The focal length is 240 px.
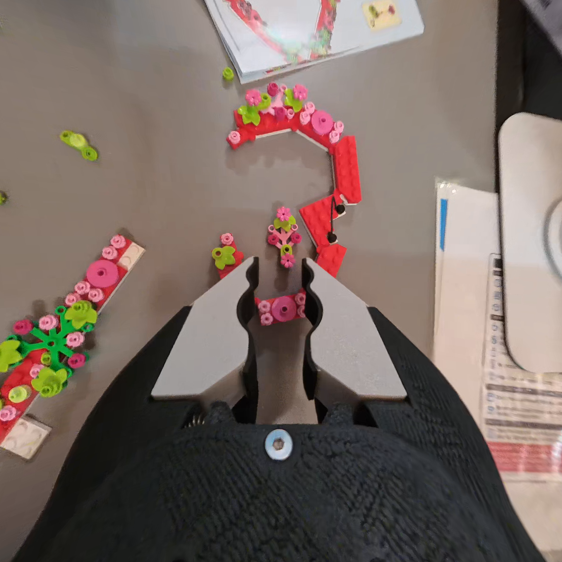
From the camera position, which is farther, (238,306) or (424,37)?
(424,37)

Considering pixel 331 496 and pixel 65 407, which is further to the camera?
pixel 65 407

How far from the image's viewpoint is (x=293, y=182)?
0.172 metres

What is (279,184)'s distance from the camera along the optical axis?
0.559 ft

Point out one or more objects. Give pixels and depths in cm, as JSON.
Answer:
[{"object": "small flower sprig", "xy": [284, 237], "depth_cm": 16.4}, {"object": "bagged sheet", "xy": [465, 304], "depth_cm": 19.2}, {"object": "pink disc", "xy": [281, 308], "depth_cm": 14.8}, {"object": "instruction booklet", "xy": [304, 30], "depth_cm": 18.0}]

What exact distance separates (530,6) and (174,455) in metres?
0.430

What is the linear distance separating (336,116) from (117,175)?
162 millimetres

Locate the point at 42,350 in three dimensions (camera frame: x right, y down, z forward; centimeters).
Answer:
(-13.2, 3.8, 13.0)

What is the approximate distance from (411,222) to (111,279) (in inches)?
8.45

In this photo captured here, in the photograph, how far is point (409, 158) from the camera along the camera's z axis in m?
0.192

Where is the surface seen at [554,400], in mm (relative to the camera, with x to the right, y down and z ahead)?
(233, 102, 201)

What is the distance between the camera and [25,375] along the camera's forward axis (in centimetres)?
12.8

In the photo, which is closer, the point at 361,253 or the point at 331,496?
the point at 331,496

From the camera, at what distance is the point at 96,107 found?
5.93 inches

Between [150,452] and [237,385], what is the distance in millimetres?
26

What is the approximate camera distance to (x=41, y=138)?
0.144 metres

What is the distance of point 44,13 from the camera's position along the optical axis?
14.8 centimetres

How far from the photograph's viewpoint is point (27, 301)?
137mm
